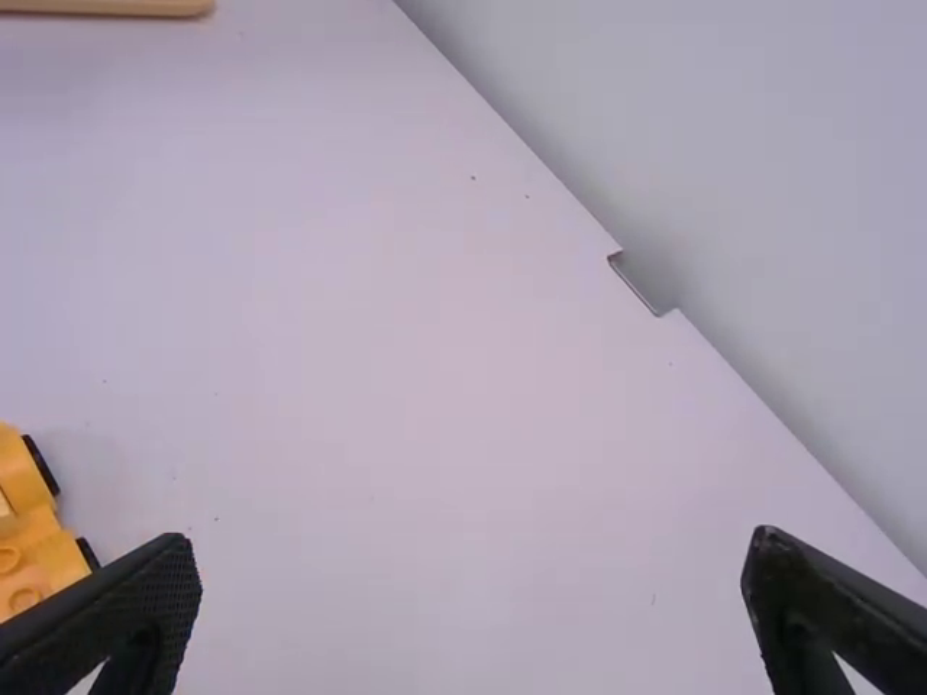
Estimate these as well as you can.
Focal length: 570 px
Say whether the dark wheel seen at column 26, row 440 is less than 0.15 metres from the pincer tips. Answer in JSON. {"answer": false}
